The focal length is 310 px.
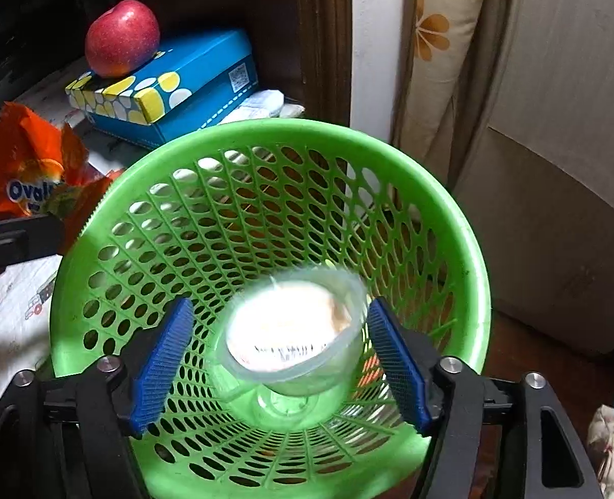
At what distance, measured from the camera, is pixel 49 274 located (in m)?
0.226

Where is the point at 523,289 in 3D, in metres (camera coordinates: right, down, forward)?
(0.537, 0.111, 0.642)

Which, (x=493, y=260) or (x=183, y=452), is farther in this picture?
(x=493, y=260)

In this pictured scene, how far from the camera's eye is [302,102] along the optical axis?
0.341m

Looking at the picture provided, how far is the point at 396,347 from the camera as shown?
0.091 m

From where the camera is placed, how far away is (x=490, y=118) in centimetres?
41.9

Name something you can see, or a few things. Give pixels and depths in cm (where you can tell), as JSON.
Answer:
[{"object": "clear plastic cup", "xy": [295, 330]}, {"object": "green basket", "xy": [456, 217], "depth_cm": 17.9}]

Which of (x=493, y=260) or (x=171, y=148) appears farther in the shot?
(x=493, y=260)

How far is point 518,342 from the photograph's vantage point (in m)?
0.756

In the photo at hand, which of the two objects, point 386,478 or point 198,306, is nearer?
point 386,478

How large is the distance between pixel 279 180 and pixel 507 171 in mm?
436

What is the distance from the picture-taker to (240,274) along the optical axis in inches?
14.48

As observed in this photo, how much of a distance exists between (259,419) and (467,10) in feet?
2.211

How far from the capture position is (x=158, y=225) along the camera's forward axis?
25.1cm

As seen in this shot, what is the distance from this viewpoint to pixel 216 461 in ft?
0.504

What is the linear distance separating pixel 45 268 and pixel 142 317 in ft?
0.399

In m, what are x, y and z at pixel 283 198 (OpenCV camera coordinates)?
(-0.022, -0.047, 0.289)

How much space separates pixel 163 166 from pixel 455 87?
56.0 cm
